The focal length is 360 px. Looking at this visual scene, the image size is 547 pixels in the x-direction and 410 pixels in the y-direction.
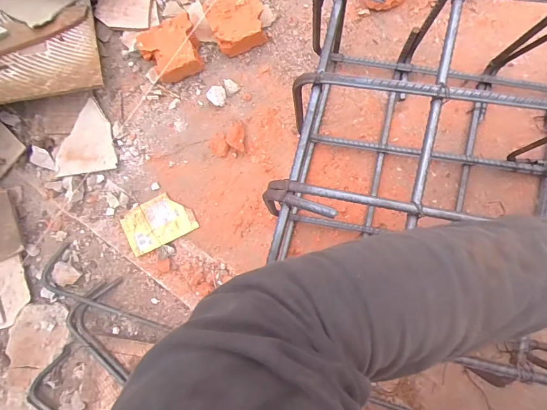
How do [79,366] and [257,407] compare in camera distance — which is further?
[79,366]

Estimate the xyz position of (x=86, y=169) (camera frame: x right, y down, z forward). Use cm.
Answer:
(-28.3, -5.4, 54.0)

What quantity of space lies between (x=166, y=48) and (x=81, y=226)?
298mm

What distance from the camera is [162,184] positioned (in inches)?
21.63

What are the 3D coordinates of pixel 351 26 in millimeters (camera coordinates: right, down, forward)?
(123, -281, 560)

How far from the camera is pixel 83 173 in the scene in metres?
0.541

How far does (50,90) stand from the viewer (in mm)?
515

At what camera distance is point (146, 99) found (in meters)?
0.568

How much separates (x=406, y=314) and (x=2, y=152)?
2.088ft

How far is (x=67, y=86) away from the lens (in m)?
0.521

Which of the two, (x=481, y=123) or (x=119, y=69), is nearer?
(x=481, y=123)

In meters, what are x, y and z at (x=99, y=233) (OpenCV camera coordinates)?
(-0.263, 0.043, 0.539)

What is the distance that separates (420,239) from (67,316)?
1.694ft

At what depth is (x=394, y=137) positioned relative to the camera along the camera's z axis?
0.537m

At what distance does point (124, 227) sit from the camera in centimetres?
54.6

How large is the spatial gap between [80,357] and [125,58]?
46.7 cm

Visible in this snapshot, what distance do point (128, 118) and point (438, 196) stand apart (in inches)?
19.20

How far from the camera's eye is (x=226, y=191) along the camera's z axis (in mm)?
549

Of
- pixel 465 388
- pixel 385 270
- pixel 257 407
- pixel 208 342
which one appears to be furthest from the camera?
pixel 465 388

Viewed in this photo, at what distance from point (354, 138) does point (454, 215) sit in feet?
0.834

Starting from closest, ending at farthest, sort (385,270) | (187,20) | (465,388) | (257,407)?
(257,407), (385,270), (465,388), (187,20)

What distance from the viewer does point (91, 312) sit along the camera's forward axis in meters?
0.528

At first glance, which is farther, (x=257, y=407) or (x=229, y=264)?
(x=229, y=264)
